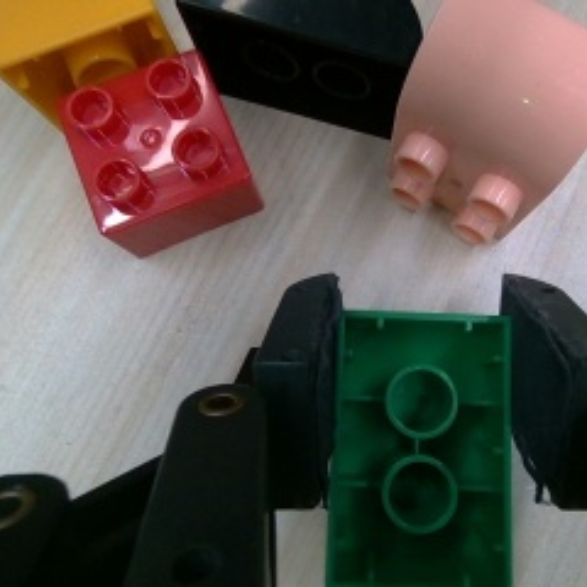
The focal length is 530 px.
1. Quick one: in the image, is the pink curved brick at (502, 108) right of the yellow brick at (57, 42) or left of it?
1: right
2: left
1
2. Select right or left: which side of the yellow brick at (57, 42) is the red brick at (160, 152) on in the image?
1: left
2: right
2
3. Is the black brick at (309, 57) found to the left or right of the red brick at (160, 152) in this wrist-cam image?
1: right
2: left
1
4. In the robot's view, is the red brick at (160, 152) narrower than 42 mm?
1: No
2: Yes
2
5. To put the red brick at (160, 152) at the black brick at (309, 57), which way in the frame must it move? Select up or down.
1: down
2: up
2
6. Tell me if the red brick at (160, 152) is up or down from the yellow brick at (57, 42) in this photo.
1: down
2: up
1
